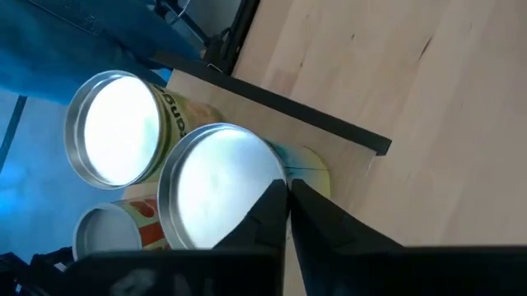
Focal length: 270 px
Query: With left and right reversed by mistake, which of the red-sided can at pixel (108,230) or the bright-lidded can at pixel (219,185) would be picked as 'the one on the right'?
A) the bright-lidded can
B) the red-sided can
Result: B) the red-sided can
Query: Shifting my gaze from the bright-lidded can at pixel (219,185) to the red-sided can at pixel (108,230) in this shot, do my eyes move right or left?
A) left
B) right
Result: A) left
